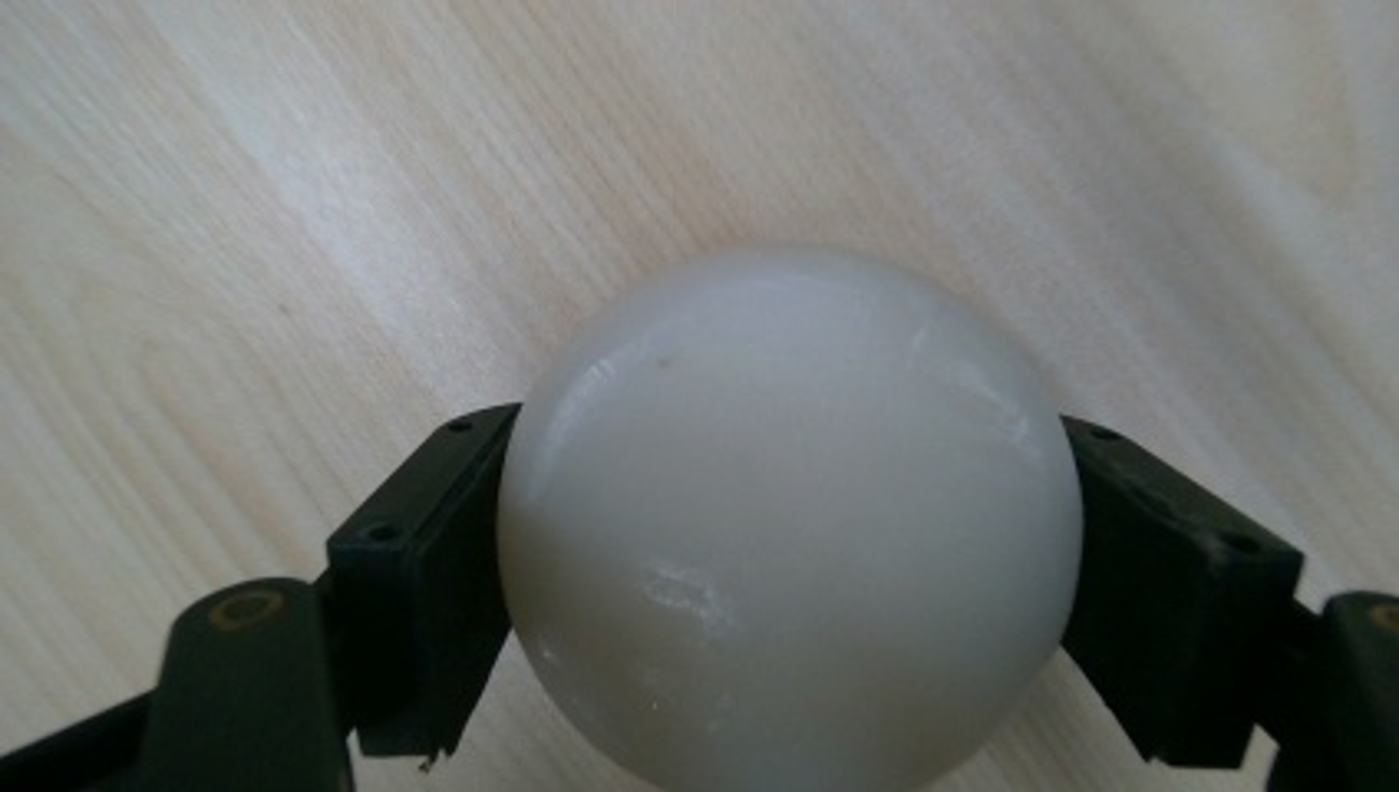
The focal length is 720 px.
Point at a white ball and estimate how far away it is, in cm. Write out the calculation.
Location: (793, 523)
Edges: (499, 519), (1080, 519)
Apparent span = 1080 - 499 = 581 px
Physical span ≈ 6.2 cm
Distance from the camera = focal length · physical span / apparent span = 720 · 6.2 / 581 = 7.7 cm
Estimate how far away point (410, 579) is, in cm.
6.4
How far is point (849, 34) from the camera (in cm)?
10.8
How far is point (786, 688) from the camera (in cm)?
7.3
